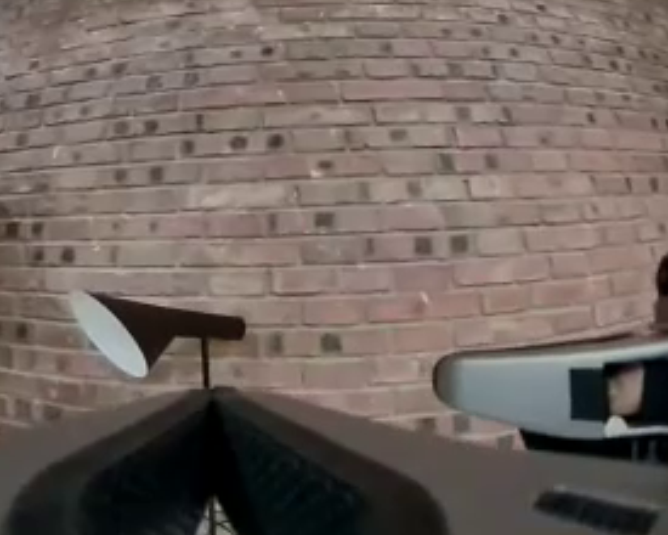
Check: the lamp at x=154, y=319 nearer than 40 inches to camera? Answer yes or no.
yes
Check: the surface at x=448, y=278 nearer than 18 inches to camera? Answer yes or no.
no
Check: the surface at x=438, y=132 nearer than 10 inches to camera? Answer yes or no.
no
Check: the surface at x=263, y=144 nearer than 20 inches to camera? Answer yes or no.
no
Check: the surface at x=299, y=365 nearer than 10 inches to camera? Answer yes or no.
no
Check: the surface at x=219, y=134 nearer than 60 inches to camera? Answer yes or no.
yes
